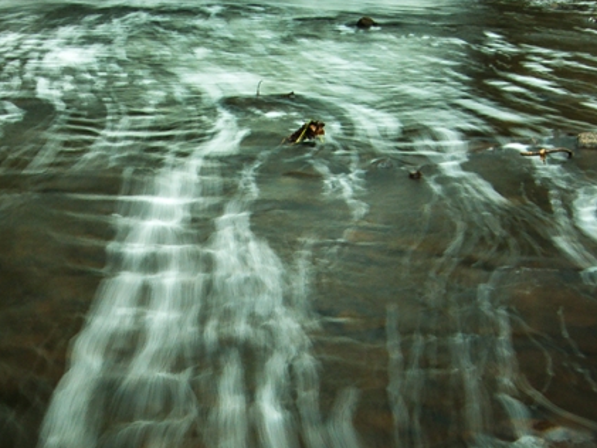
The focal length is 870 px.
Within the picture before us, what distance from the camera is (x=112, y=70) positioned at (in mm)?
6510

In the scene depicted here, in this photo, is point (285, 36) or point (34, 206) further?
point (285, 36)

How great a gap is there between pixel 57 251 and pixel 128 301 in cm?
45

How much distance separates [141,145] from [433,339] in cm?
231

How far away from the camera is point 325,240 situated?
3.24 m

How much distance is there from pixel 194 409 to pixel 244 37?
21.2 feet

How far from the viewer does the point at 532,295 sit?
2890mm

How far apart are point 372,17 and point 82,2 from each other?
378 cm

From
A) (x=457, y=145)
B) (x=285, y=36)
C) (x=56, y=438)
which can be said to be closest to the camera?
(x=56, y=438)

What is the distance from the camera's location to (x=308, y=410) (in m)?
2.20

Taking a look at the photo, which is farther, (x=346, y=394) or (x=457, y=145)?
(x=457, y=145)

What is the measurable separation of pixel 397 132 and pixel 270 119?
0.70 meters

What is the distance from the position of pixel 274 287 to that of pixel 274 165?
1.38 m

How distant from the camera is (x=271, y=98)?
5.61 meters

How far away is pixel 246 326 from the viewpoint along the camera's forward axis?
2.60m

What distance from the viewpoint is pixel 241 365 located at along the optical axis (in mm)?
2398

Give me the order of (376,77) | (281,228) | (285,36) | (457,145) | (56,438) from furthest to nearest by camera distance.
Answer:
(285,36) > (376,77) > (457,145) > (281,228) > (56,438)

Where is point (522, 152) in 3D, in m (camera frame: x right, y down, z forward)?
(1.03, -0.37, 4.57)

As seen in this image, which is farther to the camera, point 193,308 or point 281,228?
point 281,228

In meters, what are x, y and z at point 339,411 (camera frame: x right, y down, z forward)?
(0.07, 0.44, 2.21)

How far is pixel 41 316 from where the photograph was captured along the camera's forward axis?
250 centimetres

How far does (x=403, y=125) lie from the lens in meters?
5.11

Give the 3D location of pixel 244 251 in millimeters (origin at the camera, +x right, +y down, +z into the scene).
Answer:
(-214, 92, 3113)
